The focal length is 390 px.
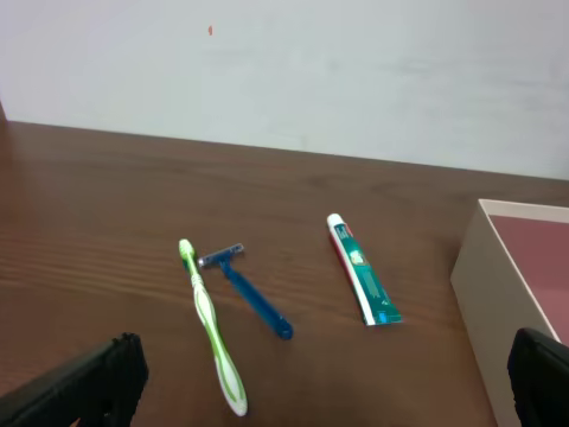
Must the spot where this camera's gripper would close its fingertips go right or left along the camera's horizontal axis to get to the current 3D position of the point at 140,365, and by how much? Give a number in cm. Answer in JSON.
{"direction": "left", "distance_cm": 4.3}

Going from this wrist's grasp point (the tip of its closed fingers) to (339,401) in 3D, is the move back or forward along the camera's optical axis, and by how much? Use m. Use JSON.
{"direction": "forward", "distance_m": 0.163}

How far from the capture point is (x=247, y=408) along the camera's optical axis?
253 millimetres

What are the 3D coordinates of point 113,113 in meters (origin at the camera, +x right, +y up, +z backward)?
(-0.273, 0.161, -0.641)

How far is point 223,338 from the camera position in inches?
11.89

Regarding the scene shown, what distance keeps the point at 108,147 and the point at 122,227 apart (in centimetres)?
22.7

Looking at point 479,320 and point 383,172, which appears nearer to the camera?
point 479,320

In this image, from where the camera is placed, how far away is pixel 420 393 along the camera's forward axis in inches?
10.36

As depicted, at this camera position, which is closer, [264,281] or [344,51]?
[264,281]

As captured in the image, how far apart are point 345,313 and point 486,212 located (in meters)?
0.142

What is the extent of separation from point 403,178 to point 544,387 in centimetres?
49.7

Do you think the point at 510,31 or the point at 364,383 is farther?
the point at 510,31

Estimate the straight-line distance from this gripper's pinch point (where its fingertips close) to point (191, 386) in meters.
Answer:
0.205

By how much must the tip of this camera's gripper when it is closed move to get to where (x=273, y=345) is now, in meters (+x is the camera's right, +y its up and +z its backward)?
(-0.016, -0.068, -0.202)

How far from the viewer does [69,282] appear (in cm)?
35.1

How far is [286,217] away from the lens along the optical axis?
45.2 cm

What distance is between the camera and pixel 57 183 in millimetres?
503

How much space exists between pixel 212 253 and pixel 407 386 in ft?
0.717

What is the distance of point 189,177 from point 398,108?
31.7 centimetres

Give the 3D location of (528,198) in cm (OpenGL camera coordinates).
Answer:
(34.5, 2.1, -51.5)

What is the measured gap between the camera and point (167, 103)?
0.617 metres

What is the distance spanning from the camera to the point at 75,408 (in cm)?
7.3

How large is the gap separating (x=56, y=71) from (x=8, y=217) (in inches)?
11.56

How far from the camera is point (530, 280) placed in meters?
0.353

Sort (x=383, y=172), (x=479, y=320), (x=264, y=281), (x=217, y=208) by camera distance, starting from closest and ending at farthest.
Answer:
1. (x=479, y=320)
2. (x=264, y=281)
3. (x=217, y=208)
4. (x=383, y=172)

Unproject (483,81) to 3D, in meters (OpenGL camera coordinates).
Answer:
(0.280, 0.187, -0.518)

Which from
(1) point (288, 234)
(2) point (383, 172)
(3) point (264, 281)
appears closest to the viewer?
(3) point (264, 281)
